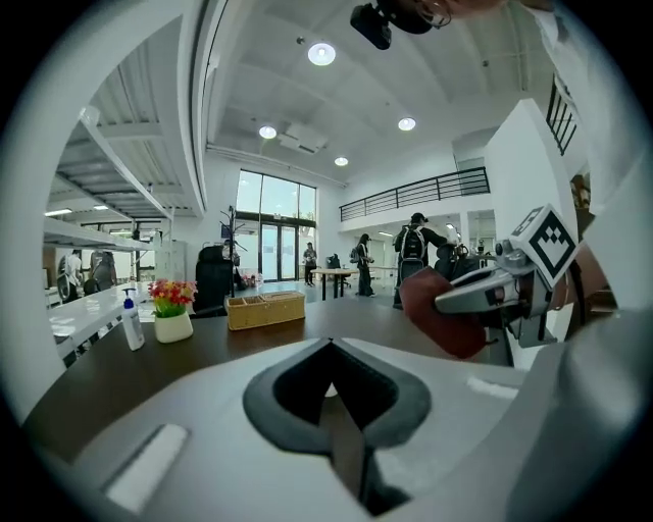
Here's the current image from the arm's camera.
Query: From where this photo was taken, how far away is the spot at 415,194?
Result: It's roughly 4.204 meters from the lens.
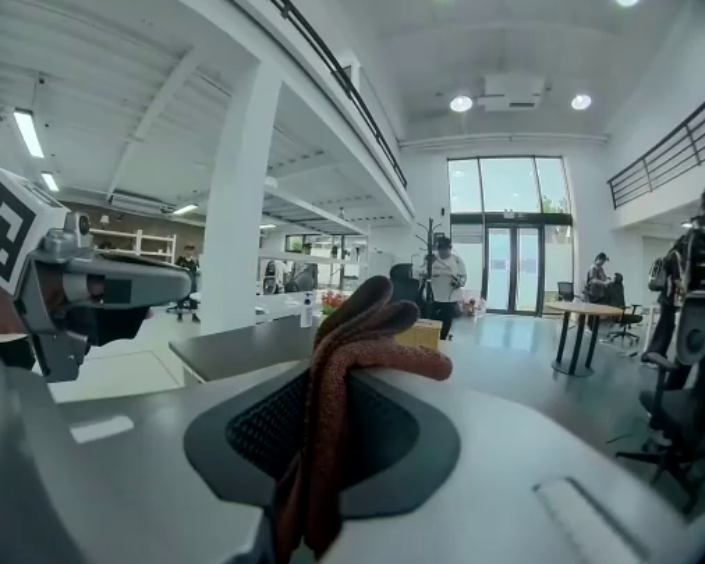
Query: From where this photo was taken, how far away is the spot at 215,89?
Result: It's roughly 1.203 meters from the lens.
